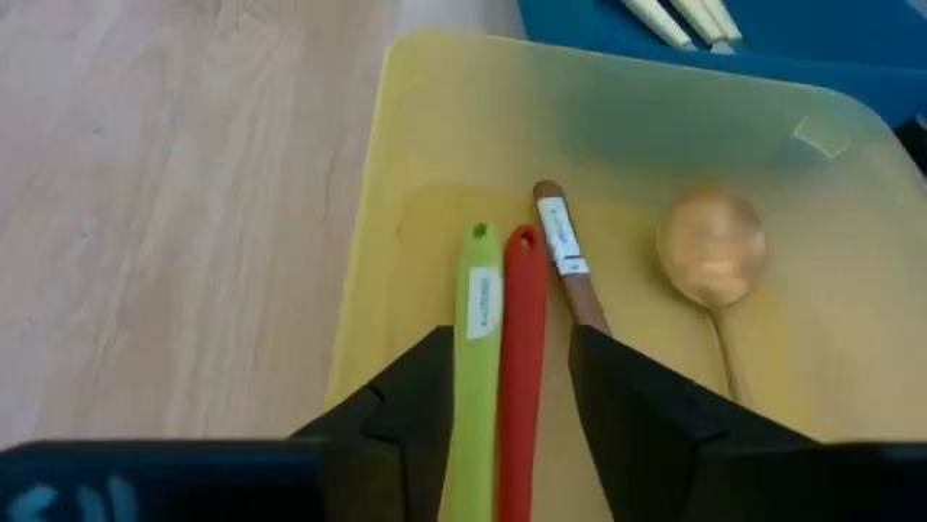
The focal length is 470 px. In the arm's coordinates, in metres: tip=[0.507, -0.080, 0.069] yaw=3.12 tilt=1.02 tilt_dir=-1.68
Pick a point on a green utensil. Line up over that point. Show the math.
Green utensil: at (475, 341)
Where the gripper would land: (481, 408)
Offset right in the image ≈ -0.002 m
Offset up in the image ≈ 0.020 m
Image right, in the arm's axes = (cos(yaw), sin(yaw)) = (cos(3.12), sin(3.12)) = (-1.000, 0.022)
Image up, in the arm's axes = (-sin(yaw), cos(yaw)) = (-0.022, -1.000)
Move = offset right × image right + offset up × image up = -0.002 × (-1.000, 0.022) + 0.020 × (-0.022, -1.000) = (0.002, -0.020) m
Target = tip + move = (0.507, -0.080) + (0.002, -0.020) = (0.509, -0.100) m
Length of the move = √(0.002² + (-0.020)²) = 0.02010 m
Lined up already (within 0.02 m)? 0.02010 ≥ 0.02, so no
